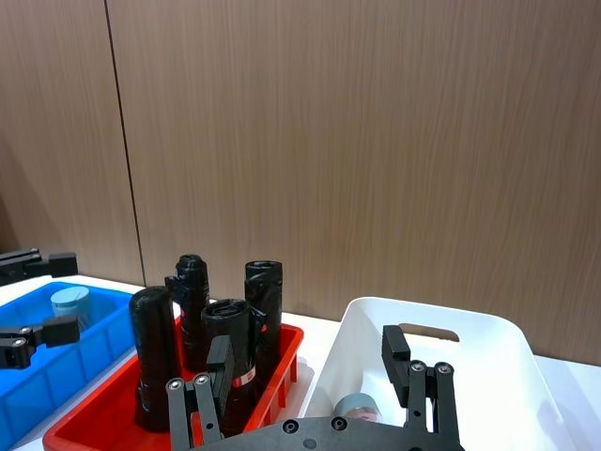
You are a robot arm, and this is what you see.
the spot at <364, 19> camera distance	484 mm
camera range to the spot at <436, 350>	472 mm
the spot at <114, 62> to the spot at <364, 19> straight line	419 mm
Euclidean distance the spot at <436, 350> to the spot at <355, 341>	105 mm
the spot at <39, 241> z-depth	790 mm
